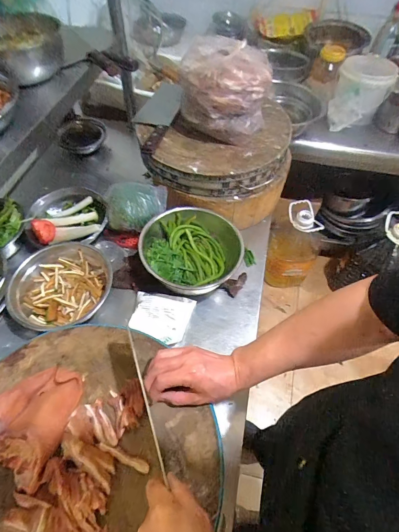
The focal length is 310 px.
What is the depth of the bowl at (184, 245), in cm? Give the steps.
Opposite edges: (137, 251), (244, 251)
True size ≈ 26.0 cm
Apparent size = 244 − 137 = 107 px
Depth = focal length × true size / apparent size = 310 × 26.0 / 107 = 75.3 cm
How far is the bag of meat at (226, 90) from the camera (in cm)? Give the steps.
Opposite edges: (226, 36), (227, 143)
True size ≈ 25.8 cm
Apparent size = √((227 − 226)² + (143 − 36)²) = 107 px
Depth = focal length × true size / apparent size = 310 × 25.8 / 107 = 74.7 cm
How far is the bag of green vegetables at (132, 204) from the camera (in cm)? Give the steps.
Opposite edges: (104, 199), (166, 199)
True size ≈ 15.9 cm
Apparent size = 166 − 104 = 62 px
Depth = focal length × true size / apparent size = 310 × 15.9 / 62 = 79.5 cm
